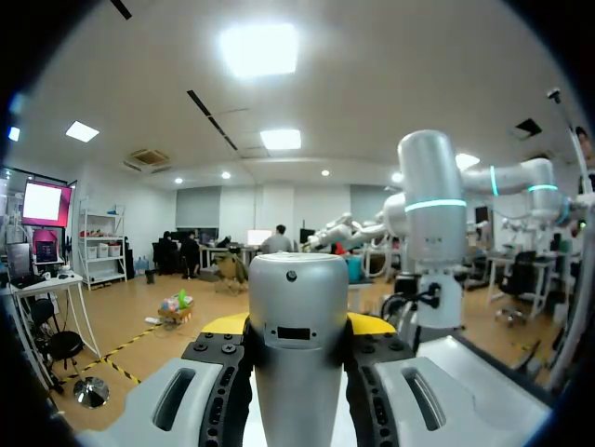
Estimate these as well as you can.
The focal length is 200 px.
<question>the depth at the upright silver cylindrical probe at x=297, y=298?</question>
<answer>7.5 cm.</answer>
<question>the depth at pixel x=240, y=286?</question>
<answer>376.8 cm.</answer>
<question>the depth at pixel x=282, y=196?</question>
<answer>489.0 cm.</answer>
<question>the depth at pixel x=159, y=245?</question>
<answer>411.9 cm.</answer>
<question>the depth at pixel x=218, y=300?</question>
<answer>289.4 cm.</answer>
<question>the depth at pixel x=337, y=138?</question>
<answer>291.9 cm.</answer>
